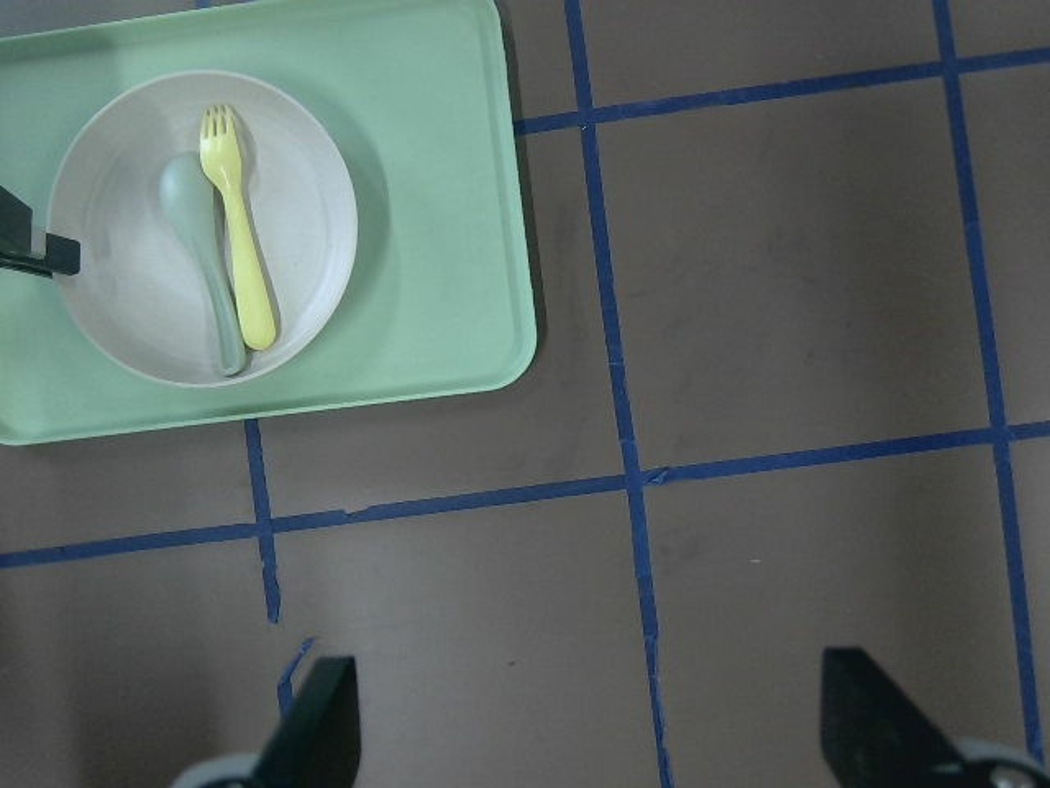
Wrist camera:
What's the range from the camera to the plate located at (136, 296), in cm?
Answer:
Maybe 50.5 cm.
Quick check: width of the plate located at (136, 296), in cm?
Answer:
Best guess: 19.3 cm.
